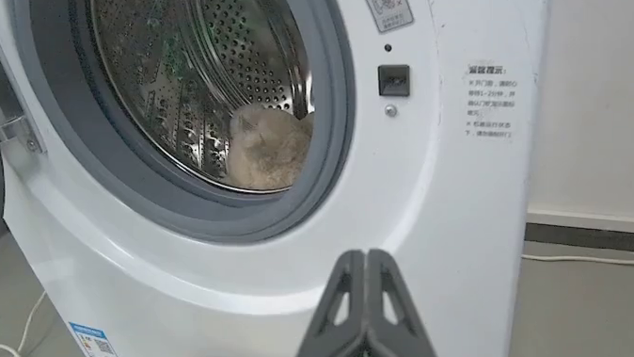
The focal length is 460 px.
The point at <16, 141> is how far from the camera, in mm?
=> 526 mm
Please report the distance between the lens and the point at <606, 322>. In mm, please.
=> 688 mm
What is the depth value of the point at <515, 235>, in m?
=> 0.324 m
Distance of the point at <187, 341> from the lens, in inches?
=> 22.4 in
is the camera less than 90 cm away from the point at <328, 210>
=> yep
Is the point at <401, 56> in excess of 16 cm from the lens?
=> yep
